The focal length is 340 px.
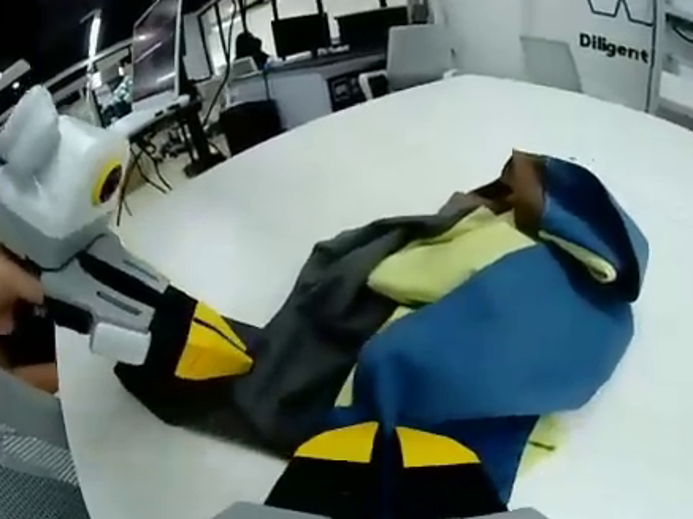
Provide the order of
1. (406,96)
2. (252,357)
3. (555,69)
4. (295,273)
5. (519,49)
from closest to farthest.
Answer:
1. (252,357)
2. (295,273)
3. (406,96)
4. (555,69)
5. (519,49)

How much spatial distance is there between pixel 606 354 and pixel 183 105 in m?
0.653

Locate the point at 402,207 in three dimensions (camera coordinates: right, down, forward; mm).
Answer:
(53, -50, 313)

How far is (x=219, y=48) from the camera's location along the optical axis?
481.8cm

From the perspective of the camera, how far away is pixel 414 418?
0.385 feet

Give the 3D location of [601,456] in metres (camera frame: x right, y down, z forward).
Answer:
(0.124, 0.097, 0.107)

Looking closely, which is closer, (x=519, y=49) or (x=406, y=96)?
(x=406, y=96)

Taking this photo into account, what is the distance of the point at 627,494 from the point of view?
8.5 centimetres

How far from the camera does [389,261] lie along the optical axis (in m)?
0.200

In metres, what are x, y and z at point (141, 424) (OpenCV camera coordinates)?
(-0.140, 0.106, 0.172)

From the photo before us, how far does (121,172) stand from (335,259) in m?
0.144

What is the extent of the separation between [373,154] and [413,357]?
1.174 feet

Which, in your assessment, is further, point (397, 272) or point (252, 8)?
point (252, 8)

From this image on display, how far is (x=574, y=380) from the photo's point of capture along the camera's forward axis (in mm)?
122

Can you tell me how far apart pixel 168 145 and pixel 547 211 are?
466.5 centimetres

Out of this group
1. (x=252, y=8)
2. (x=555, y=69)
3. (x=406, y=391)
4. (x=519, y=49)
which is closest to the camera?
(x=406, y=391)

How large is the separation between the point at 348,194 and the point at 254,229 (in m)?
0.105

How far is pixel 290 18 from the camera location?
2.209m

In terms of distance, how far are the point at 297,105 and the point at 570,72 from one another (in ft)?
5.851

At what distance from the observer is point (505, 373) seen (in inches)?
4.67

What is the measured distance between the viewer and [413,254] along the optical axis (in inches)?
7.84

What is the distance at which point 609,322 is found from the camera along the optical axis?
0.146m

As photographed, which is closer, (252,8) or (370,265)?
(370,265)
